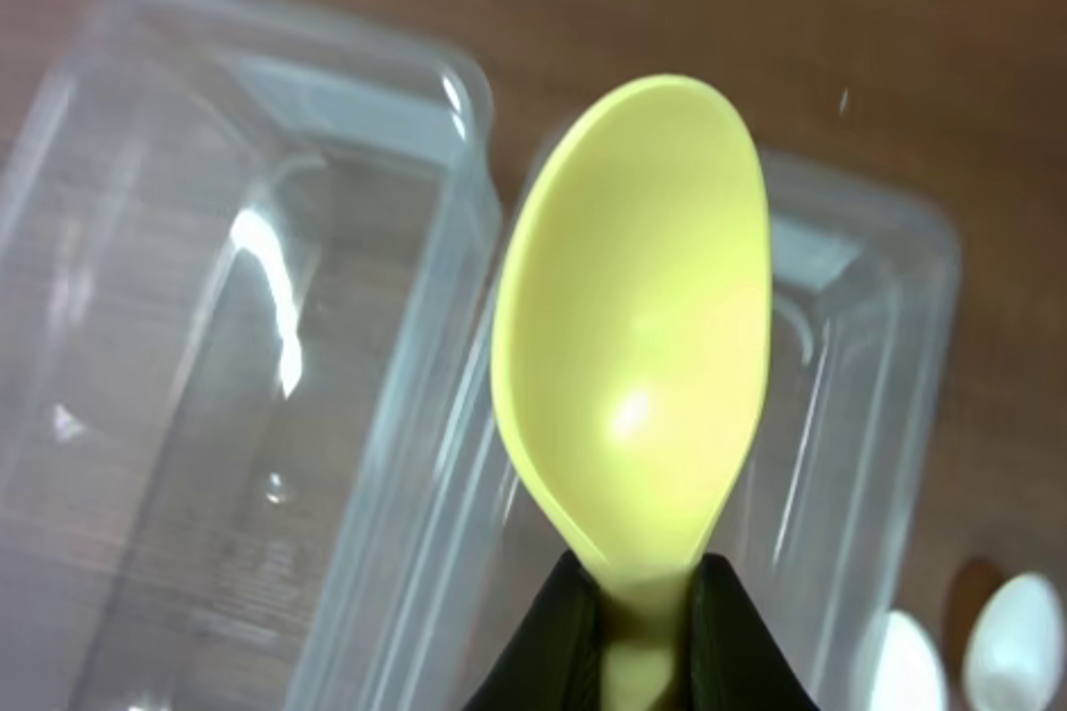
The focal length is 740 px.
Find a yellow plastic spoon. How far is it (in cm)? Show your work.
Pixel: (635, 295)
Endpoints: (491, 389), (760, 407)
Span in pixels = √((760 − 491)² + (407 − 389)²) = 270 px
True span ≈ 3.2 cm
Distance = focal length × true span ÷ span in pixels = 740 × 3.2 ÷ 270 = 8.8 cm
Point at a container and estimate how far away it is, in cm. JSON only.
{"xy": [243, 544], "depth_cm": 29.5}
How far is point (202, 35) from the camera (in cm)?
24.3
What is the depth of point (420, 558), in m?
0.296
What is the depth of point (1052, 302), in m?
0.322
